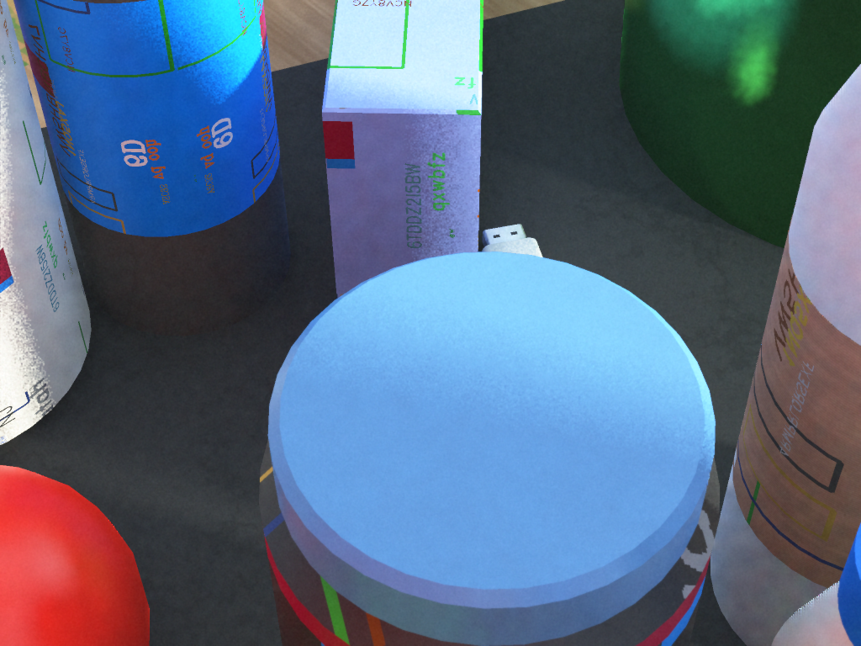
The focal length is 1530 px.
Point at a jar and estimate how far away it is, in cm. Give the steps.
Position in the image: (488, 463)
Edge pixels: (266, 448), (714, 448)
Apparent size = 714 - 266 = 448 px
True size: about 7.1 cm
Depth = focal length * true size / apparent size = 1530 * 7.1 / 448 = 24.2 cm
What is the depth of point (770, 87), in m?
0.412
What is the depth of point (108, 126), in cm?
37.2
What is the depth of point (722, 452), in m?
0.402
